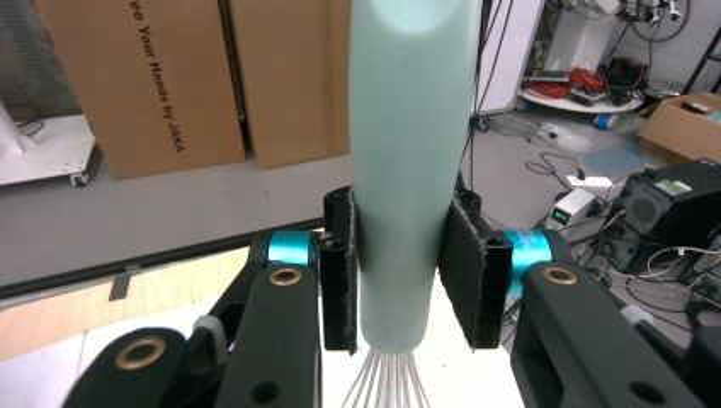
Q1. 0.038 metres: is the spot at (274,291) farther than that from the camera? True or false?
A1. True.

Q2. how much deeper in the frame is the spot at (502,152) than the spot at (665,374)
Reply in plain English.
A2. How much farther the spot at (502,152) is than the spot at (665,374) from the camera: 2.11 metres.

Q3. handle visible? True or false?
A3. True.

